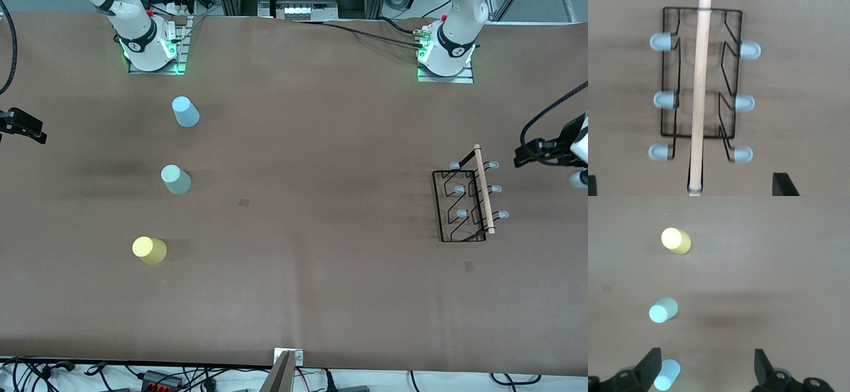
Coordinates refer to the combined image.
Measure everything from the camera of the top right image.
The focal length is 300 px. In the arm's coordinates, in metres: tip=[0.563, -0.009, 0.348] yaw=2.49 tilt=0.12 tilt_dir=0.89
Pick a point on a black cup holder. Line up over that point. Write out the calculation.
Black cup holder: pixel (678, 75)
Where the gripper would land: (696, 85)
Gap right in the picture: about -0.037 m
Gap up in the picture: about -0.024 m (measured in the arm's xy plane; from this camera angle, the point appears above the landing spot)
Picture right, in the arm's axes = (cos(yaw), sin(yaw)) = (cos(2.49), sin(2.49)) = (-0.795, 0.606)
Picture up, in the arm's axes = (-sin(yaw), cos(yaw)) = (-0.606, -0.795)
Move = gap right * picture right + gap up * picture up = -0.037 * (-0.795, 0.606) + (-0.024) * (-0.606, -0.795) = (0.044, -0.003) m
Target = tip + move = (0.563, -0.009) + (0.044, -0.003) = (0.607, -0.012) m
Distance to move = sqrt(0.044^2 + (-0.003)^2) = 0.044 m
Lined up to begin with (within 0.02 m)? 0.044 >= 0.02, so no
